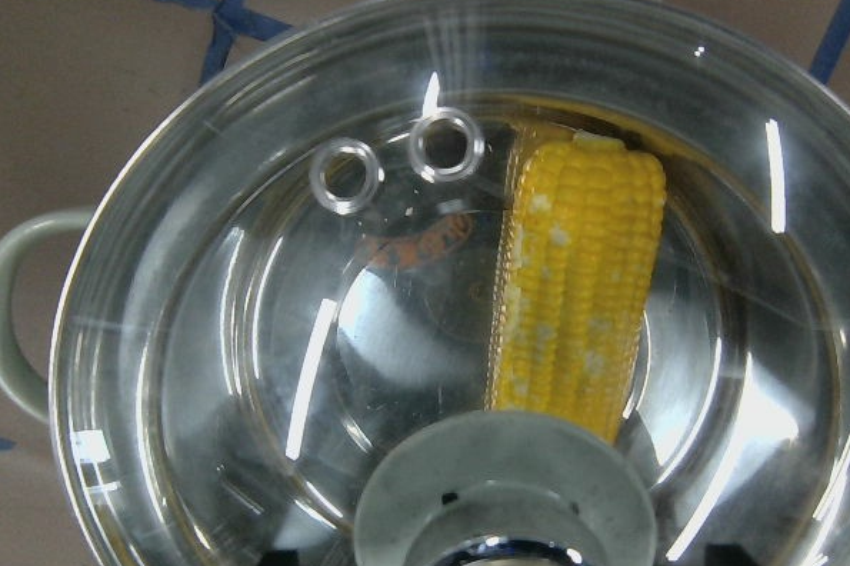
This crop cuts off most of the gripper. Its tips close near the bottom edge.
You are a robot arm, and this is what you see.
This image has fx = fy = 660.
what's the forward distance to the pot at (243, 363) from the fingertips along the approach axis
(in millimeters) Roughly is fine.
about 97 millimetres
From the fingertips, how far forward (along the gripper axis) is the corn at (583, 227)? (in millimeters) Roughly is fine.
about 53 millimetres
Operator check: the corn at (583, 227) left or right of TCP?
right
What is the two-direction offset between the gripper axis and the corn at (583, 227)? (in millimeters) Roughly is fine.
right by 29 millimetres, up by 81 millimetres
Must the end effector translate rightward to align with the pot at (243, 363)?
no
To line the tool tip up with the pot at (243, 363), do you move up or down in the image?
up
